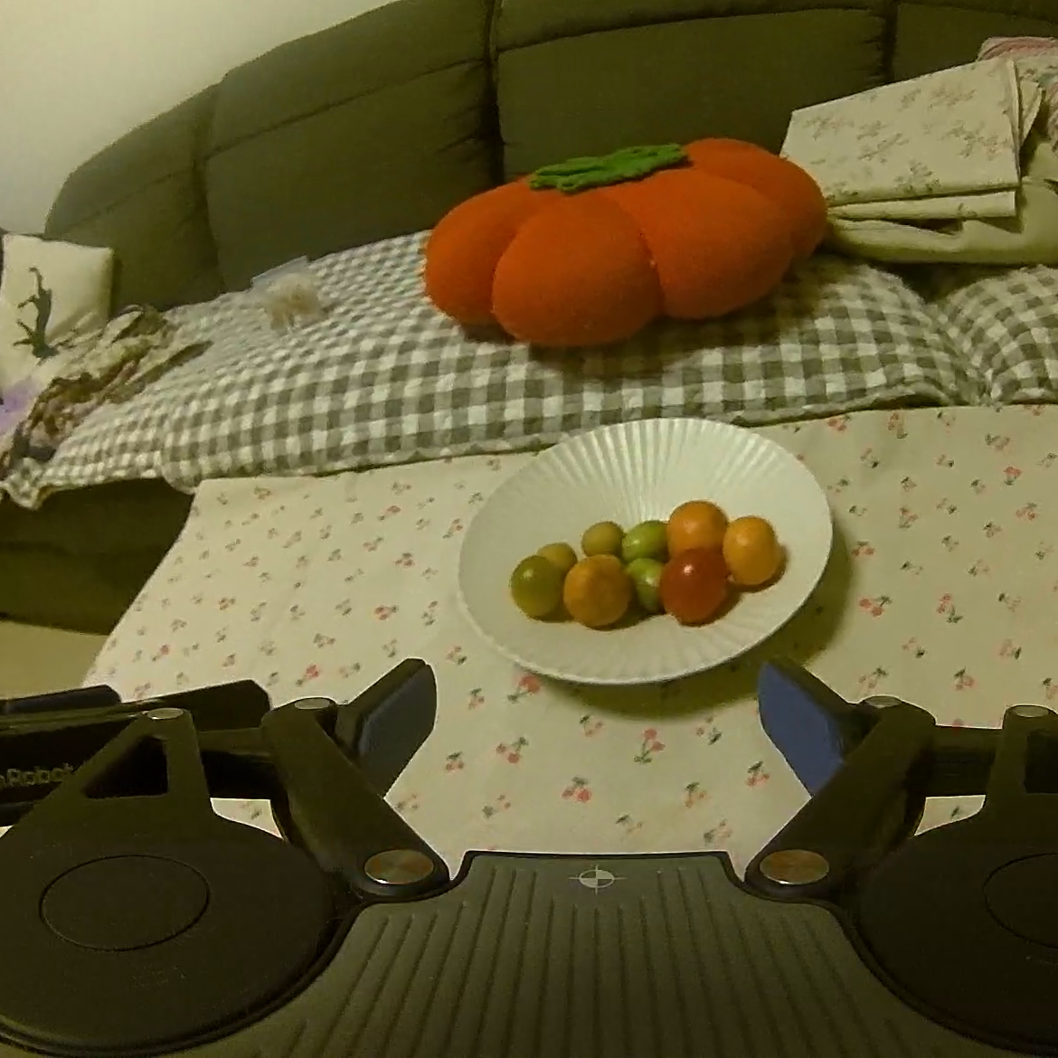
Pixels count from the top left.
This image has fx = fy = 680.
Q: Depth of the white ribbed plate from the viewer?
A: about 45.6 centimetres
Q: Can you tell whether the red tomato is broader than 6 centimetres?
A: no
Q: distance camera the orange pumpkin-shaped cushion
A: about 48.2 centimetres
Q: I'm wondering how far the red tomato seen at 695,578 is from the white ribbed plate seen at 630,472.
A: about 13.1 centimetres
